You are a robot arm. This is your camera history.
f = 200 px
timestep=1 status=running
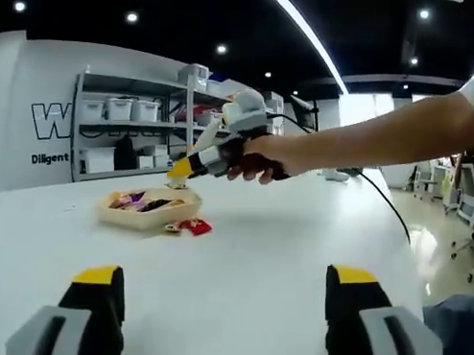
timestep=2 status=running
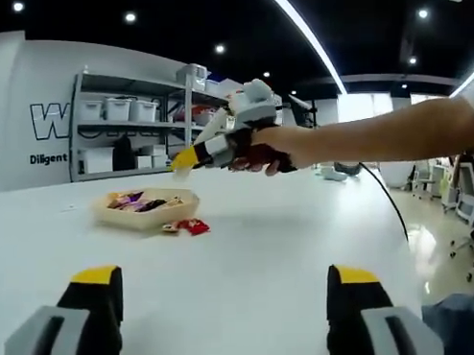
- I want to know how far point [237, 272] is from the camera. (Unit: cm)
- 18.2 centimetres
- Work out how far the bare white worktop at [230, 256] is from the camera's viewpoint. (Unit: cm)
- 21.3 centimetres
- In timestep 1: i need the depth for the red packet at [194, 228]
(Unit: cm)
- 27.8 centimetres
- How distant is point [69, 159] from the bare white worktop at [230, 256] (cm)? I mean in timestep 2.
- 257.8 centimetres
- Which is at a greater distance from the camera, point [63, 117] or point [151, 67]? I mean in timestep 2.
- Point [151, 67]
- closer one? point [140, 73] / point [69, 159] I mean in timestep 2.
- Point [69, 159]
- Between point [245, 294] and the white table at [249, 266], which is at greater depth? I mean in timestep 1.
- The white table at [249, 266]
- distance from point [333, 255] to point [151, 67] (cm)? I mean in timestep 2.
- 334.6 centimetres
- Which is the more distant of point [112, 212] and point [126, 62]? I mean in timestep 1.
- Point [126, 62]
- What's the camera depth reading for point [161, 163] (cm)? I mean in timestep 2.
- 256.3 centimetres
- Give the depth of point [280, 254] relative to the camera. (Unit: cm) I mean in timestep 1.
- 21.6 centimetres
